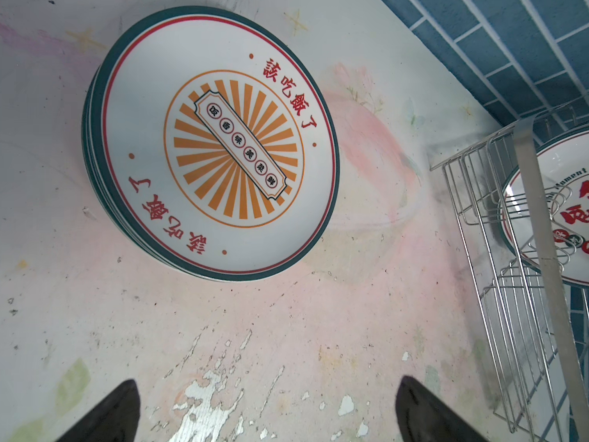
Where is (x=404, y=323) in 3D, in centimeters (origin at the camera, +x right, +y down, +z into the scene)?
(13.1, 11.8, 32.8)

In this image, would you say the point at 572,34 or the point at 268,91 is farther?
the point at 572,34

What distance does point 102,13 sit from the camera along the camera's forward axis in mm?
185

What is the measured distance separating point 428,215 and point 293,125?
24.6 centimetres

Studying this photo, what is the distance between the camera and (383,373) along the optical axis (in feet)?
0.981

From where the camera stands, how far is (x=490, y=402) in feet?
1.376

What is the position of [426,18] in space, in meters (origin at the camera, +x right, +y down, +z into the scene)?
(0.185, -0.270, 0.419)

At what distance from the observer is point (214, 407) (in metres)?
0.194

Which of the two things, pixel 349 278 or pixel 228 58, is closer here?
pixel 228 58

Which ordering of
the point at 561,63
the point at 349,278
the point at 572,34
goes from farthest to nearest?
the point at 561,63 → the point at 572,34 → the point at 349,278

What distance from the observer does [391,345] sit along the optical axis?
0.312 metres

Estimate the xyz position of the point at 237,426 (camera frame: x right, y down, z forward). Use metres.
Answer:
(-0.047, 0.157, 0.202)

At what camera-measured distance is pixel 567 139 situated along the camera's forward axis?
1.247ft

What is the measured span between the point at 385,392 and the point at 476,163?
14.41 inches

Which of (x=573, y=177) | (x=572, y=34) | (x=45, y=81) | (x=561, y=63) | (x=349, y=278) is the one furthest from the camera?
(x=561, y=63)

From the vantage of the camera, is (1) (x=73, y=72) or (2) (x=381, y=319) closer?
(1) (x=73, y=72)

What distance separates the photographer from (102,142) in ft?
0.464

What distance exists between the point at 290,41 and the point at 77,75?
0.194 meters

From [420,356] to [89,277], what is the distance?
366mm

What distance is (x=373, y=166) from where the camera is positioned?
1.078 ft

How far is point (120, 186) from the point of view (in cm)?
14.4

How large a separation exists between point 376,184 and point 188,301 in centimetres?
24.4

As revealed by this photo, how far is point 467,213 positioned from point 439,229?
8.1 cm
